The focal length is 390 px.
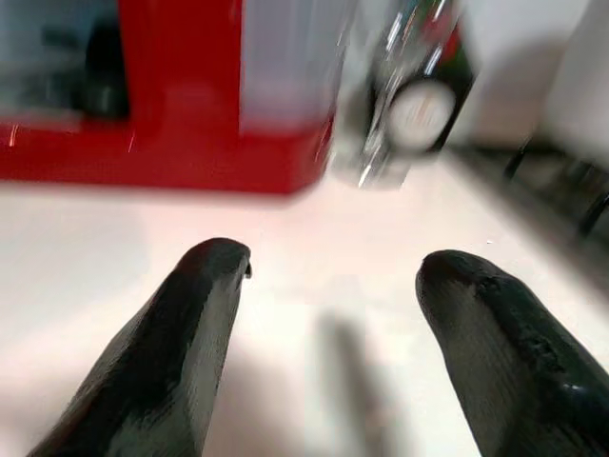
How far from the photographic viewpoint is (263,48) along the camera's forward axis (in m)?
0.221

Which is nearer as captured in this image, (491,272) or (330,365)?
(491,272)

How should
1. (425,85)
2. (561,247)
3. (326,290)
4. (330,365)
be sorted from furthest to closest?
(425,85)
(561,247)
(326,290)
(330,365)

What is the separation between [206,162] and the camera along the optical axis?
0.250m

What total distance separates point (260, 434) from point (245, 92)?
18.4 cm

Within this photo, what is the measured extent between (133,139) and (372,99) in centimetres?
19.7

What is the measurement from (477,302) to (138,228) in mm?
209

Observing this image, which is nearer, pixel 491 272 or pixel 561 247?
pixel 491 272

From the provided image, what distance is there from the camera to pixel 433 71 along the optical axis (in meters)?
0.332

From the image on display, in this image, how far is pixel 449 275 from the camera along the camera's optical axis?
0.282 ft

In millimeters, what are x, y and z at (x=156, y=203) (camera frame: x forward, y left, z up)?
(260, 98, 14)

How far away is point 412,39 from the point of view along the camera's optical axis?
1.058 ft

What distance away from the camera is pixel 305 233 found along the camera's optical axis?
0.255 m

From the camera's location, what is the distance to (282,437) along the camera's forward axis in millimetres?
129

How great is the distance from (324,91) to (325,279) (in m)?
0.151

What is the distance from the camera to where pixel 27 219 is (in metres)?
0.227

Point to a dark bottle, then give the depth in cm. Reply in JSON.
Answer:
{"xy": [423, 86], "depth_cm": 33.7}

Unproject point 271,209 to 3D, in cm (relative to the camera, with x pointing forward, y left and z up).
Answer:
(27.6, 2.1, 1.0)
